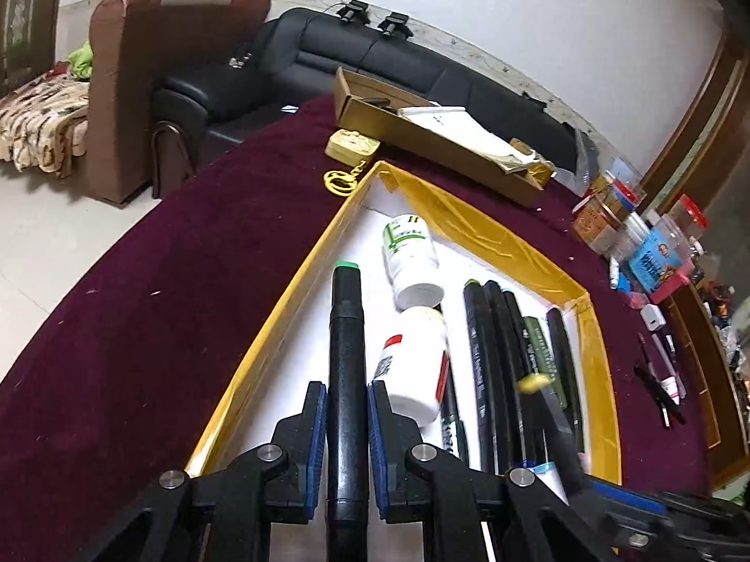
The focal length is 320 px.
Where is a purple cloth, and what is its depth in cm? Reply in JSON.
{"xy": [110, 397], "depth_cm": 11.0}
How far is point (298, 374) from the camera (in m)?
0.15
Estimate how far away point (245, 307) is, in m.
0.16
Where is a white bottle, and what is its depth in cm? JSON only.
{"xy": [412, 366], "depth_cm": 13.9}
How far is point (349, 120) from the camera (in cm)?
30.5
